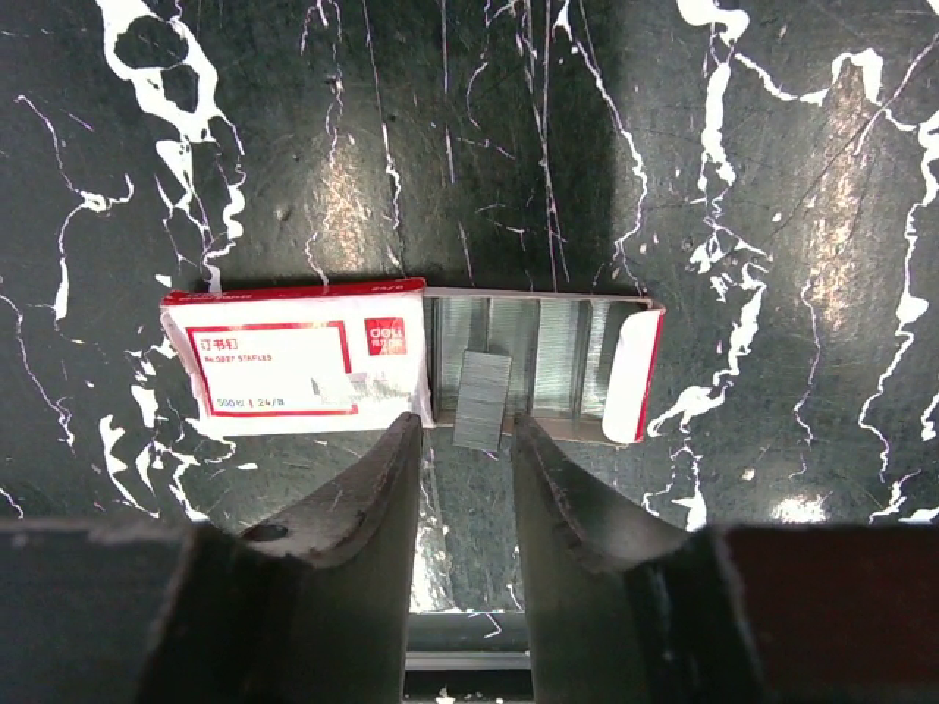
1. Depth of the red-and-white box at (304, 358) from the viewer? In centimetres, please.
14.9
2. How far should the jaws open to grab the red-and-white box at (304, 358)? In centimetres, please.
4.0
